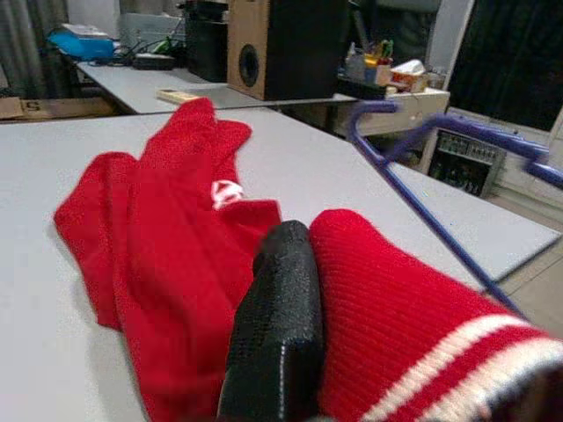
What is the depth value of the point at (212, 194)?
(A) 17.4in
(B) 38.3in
(A)
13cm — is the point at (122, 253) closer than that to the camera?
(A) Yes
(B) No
(B)
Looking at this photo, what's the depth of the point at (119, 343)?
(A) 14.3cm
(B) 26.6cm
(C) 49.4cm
(B)
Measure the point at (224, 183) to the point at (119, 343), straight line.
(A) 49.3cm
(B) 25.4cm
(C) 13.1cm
(B)
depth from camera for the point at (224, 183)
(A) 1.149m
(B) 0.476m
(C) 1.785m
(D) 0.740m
(B)
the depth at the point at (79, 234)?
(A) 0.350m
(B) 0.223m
(A)
